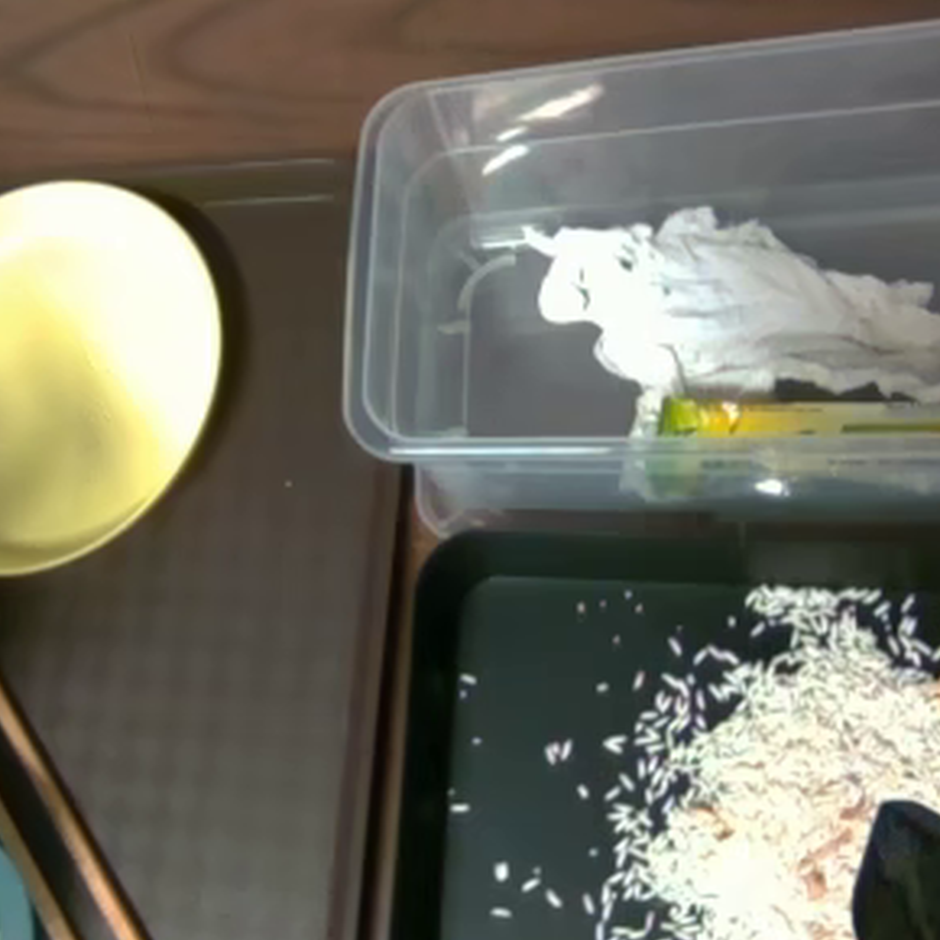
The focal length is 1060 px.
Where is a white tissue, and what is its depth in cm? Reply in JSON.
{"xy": [717, 312], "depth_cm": 38.0}
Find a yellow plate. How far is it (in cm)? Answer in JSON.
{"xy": [34, 377], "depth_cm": 48.5}
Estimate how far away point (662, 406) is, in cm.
38.2
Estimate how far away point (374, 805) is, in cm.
39.1
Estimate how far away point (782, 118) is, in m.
0.356
